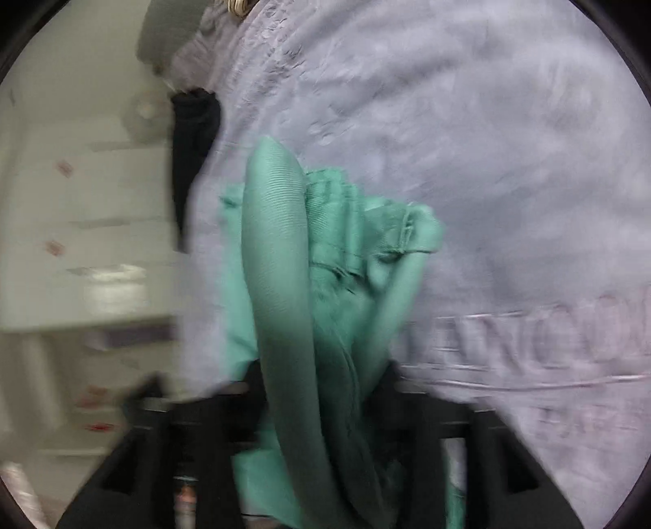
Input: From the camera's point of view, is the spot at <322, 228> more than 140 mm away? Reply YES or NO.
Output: NO
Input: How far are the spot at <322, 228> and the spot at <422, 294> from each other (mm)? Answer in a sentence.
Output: The actual distance between the spot at <322, 228> and the spot at <422, 294> is close to 62 mm.
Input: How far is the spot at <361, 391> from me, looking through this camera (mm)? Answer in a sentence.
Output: Measured from the camera, the spot at <361, 391> is 91 mm away.
